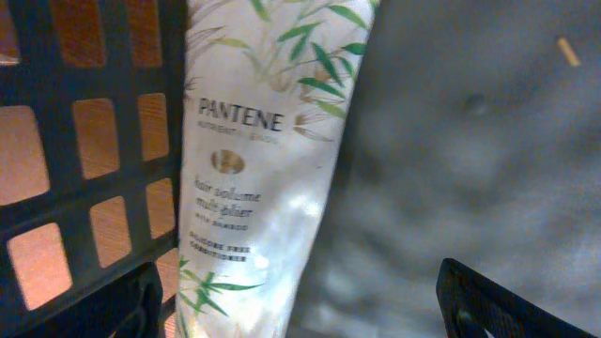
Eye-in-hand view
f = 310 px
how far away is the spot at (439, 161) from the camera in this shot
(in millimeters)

115

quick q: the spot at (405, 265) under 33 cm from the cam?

yes

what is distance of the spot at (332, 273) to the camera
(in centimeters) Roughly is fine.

15

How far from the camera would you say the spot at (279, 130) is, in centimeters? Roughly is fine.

10

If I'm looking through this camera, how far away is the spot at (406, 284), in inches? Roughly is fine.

5

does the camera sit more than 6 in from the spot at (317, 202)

no

